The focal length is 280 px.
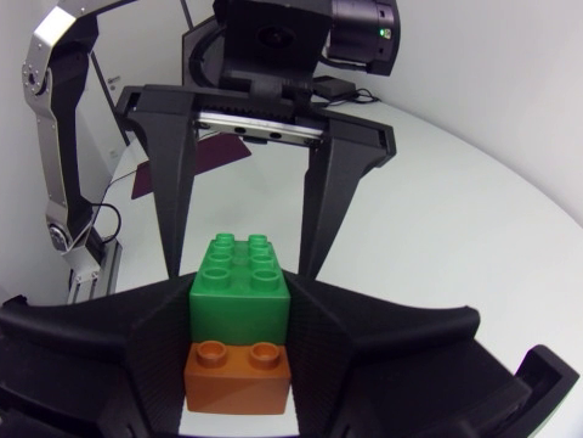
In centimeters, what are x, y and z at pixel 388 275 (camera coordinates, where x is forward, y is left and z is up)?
(36.7, -13.7, -7.9)

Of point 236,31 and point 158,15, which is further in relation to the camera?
point 158,15

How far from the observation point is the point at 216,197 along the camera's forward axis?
1.913ft

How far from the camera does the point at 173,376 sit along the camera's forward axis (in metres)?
0.06

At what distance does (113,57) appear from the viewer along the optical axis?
6.390ft

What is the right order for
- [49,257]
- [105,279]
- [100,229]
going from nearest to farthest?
[105,279]
[100,229]
[49,257]

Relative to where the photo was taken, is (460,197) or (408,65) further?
(408,65)

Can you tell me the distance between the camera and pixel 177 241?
0.397ft

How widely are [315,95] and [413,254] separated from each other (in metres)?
0.89

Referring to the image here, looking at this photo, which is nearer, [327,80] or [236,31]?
[236,31]

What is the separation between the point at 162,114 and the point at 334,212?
0.10 m

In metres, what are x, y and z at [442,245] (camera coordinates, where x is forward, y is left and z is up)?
(0.387, -0.239, -0.043)

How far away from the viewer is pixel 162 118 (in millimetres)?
117

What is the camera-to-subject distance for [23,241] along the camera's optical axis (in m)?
1.04

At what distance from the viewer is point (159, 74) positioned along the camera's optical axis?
7.335ft

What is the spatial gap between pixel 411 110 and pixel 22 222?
2022 mm

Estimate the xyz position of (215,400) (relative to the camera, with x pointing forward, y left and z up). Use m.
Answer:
(0.073, 0.022, -0.059)

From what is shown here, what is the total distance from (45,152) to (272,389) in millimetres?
424

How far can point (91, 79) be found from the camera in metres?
1.97

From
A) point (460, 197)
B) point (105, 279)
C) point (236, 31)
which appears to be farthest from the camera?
point (460, 197)

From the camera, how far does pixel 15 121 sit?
3.382 feet

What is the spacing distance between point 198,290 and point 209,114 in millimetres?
94

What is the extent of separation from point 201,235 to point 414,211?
1.279 feet
